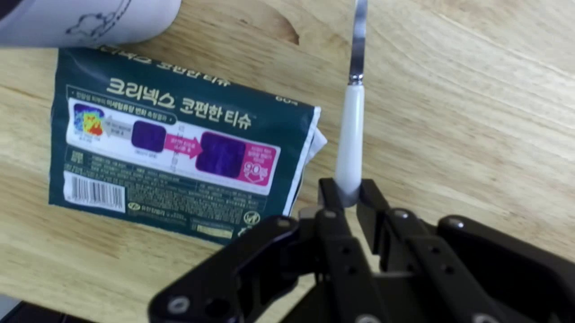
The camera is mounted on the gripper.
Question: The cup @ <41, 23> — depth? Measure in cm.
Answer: 10.2

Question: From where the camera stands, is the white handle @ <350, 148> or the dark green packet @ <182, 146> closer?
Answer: white handle

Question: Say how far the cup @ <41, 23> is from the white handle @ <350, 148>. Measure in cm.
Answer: 12.6

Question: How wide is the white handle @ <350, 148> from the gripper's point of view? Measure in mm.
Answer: 11

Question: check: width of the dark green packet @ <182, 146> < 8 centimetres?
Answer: no

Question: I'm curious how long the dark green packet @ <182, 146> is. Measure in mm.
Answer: 158

